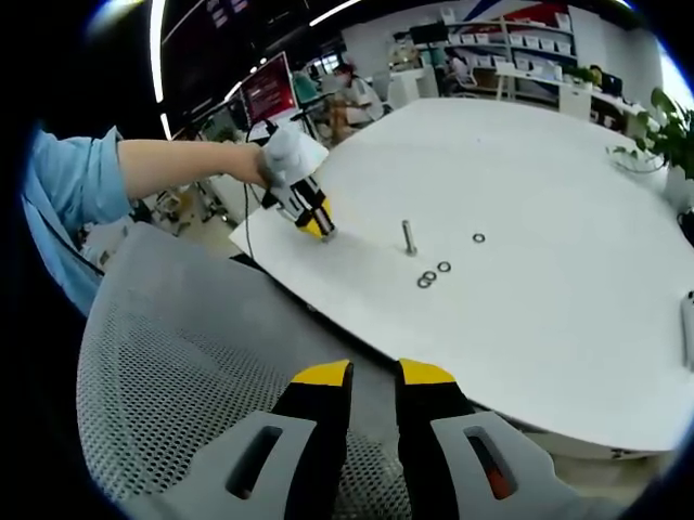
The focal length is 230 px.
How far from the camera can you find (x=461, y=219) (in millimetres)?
348

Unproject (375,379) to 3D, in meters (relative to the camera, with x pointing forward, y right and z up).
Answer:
(0.233, 0.017, -0.136)

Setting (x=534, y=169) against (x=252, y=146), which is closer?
(x=252, y=146)

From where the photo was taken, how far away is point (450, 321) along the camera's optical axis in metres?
0.247

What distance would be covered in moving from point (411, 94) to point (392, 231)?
3.896m

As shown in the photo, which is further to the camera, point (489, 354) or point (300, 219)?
point (300, 219)

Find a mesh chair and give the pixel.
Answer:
(184,368)

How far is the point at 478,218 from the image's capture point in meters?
0.336

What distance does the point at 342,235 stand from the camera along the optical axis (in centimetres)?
41.4

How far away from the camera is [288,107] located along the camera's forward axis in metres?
0.646

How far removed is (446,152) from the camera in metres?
0.512

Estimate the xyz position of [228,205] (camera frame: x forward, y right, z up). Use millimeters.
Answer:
(2040, -1373, 559)

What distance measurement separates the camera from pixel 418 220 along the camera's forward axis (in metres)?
0.378

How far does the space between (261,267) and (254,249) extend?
0.078 meters

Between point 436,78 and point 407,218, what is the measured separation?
422.3 centimetres

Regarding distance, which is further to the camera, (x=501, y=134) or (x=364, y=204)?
(x=501, y=134)

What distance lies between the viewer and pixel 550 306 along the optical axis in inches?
8.11

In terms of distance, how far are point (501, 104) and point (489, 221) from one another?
34.89 inches
